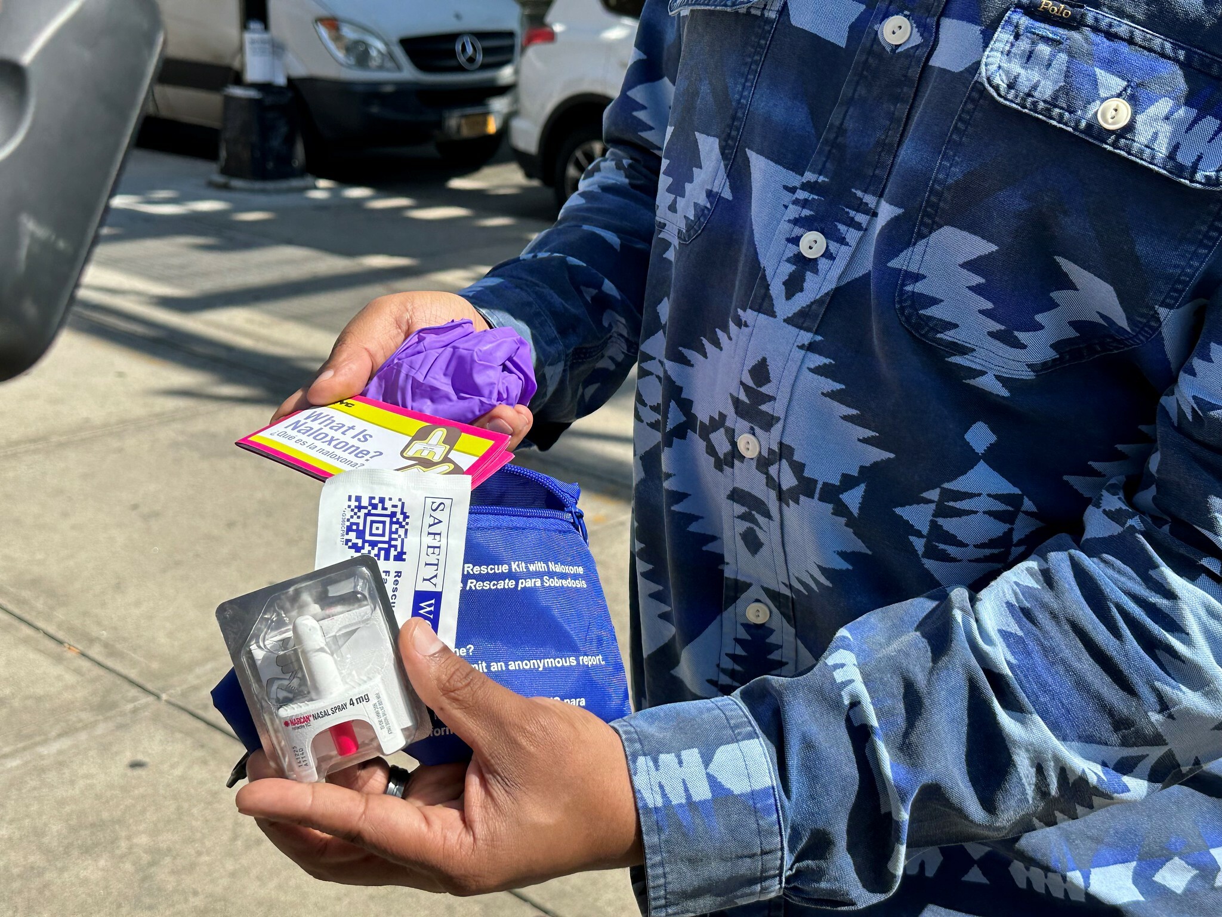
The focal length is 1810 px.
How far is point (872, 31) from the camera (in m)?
0.783
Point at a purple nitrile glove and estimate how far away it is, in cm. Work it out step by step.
Pixel: (456, 372)
Edges: (369, 380), (531, 366)
Size in pixels = √((531 − 369)² + (380 − 366)²) = 163 px
Real size ≈ 7.7 cm
Depth = focal length × real size ÷ size in pixels = 1810 × 7.7 ÷ 163 = 85.5 cm
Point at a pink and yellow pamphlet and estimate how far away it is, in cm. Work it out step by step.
Pixel: (379, 442)
Edges: (240, 439), (511, 454)
Size in pixels = √((511 − 240)² + (454 − 439)²) = 271 px
Real size ≈ 11.8 cm
Depth = focal length × real size ÷ size in pixels = 1810 × 11.8 ÷ 271 = 78.8 cm
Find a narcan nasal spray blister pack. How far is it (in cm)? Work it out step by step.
Pixel: (324, 670)
Edges: (287, 579), (358, 763)
Size in pixels = √((358 − 287)² + (763 − 579)²) = 197 px
Real size ≈ 7.7 cm
Depth = focal length × real size ÷ size in pixels = 1810 × 7.7 ÷ 197 = 70.7 cm
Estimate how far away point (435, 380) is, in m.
0.848
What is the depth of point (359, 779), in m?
0.715
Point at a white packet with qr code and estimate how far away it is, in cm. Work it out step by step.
Pixel: (401, 537)
Edges: (342, 473), (457, 628)
Size in pixels = √((457 − 342)² + (628 − 473)²) = 193 px
Real size ≈ 7.9 cm
Depth = focal length × real size ÷ size in pixels = 1810 × 7.9 ÷ 193 = 74.1 cm
